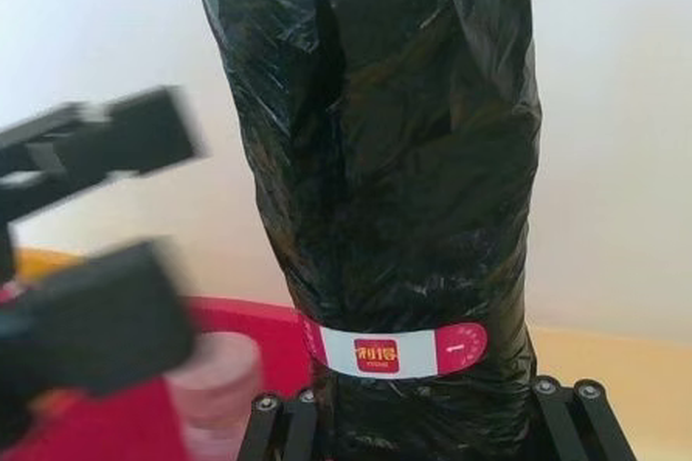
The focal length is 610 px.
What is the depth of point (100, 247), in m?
0.558
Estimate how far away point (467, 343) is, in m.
0.106
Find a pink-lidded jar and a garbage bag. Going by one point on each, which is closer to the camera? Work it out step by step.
Pink-lidded jar: at (216, 387), depth ≈ 32.1 cm
Garbage bag: at (371, 17), depth ≈ 7.4 cm
Comparison: 7.4 < 32.1
Answer: garbage bag
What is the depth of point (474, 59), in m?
0.080
